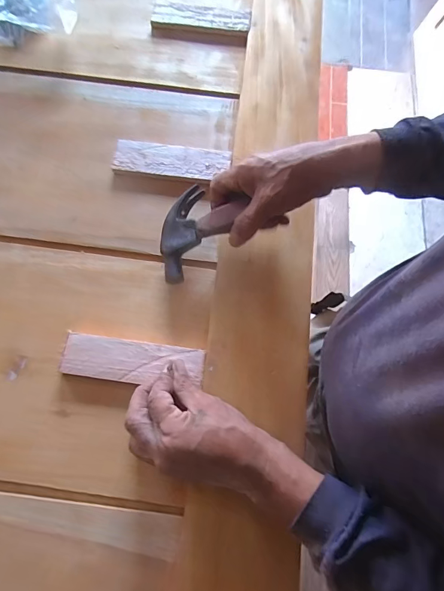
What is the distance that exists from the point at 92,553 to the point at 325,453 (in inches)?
11.11

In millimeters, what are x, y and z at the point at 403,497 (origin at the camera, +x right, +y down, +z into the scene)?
(142, 157, 310)

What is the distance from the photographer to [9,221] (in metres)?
0.469

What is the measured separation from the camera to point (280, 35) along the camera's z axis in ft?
1.810

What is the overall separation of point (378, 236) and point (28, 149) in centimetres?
128.2

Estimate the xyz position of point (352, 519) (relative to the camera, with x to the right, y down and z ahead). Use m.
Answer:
(0.103, 0.177, 0.316)

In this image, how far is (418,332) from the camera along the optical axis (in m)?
0.272

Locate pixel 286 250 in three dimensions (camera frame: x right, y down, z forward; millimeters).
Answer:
(75, -53, 434)

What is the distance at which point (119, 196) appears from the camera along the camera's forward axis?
48.3 centimetres

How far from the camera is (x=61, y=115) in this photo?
1.691ft

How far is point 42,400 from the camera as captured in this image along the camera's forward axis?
1.370ft

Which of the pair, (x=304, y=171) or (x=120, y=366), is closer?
(x=304, y=171)

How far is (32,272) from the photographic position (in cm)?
45.5

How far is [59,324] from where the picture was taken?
1.435ft

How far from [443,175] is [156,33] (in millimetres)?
474

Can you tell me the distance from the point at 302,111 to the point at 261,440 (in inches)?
16.74

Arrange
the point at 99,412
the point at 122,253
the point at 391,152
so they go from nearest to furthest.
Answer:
the point at 391,152
the point at 99,412
the point at 122,253

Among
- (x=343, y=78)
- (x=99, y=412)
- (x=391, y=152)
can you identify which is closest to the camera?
(x=391, y=152)

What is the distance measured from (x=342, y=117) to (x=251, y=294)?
66.32 inches

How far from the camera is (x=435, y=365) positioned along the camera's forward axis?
0.833 ft

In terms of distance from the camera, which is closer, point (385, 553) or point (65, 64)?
point (385, 553)

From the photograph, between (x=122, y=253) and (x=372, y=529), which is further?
(x=122, y=253)

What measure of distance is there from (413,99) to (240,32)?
5.650 feet
